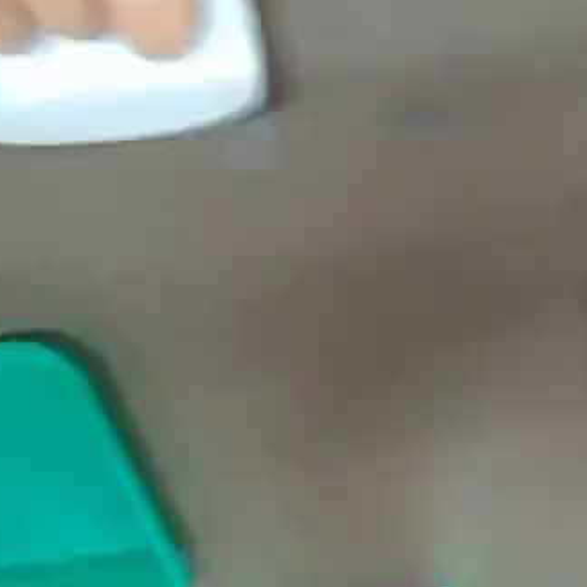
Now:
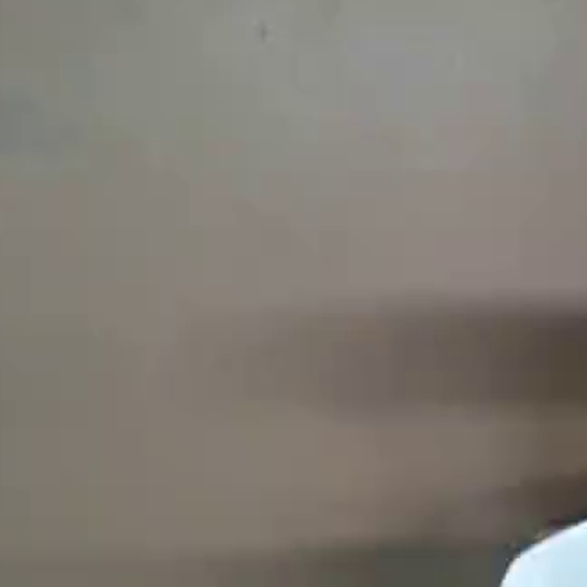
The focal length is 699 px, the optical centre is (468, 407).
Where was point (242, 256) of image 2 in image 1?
[536, 172]
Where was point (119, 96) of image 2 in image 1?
[481, 107]
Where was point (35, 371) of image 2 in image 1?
[437, 239]
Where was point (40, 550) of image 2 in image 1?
[436, 323]
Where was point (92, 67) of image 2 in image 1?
[469, 95]
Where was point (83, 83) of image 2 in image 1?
[465, 103]
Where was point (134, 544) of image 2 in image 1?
[481, 314]
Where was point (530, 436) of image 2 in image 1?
out of view
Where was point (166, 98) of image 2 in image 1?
[502, 105]
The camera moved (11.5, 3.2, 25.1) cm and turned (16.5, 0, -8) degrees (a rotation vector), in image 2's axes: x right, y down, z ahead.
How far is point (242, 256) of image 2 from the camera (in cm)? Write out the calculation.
Match in image 1: (536, 172)
Lens distortion: small
Corrected for the turn = (536, 172) rotated by (-16.5, 0, 8) degrees = (549, 392)
Parallax in x = 549 - 242 = 307 px
Pixels from centre = 549 - 468 = 81 px
Depth = (focal length · move right - pixels from centre · move ahead) / parallax = (699 · 11.5 - 81 · 25.1) / 307 = (8038.5 - 2033.1) / 307 = 6005.4 / 307 = 19.6 cm
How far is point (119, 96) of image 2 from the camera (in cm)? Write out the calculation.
Match in image 1: (481, 107)
Lens distortion: small
Corrected for the turn = (481, 107) rotated by (-16.5, 0, 8) degrees = (505, 328)
Parallax in x = 505 - 119 = 386 px
Pixels from centre = 505 - 468 = 37 px
Depth = (focal length · move right - pixels from centre · move ahead) / parallax = (699 · 11.5 - 37 · 25.1) / 386 = (8038.5 - 928.7) / 386 = 7109.8 / 386 = 18.4 cm
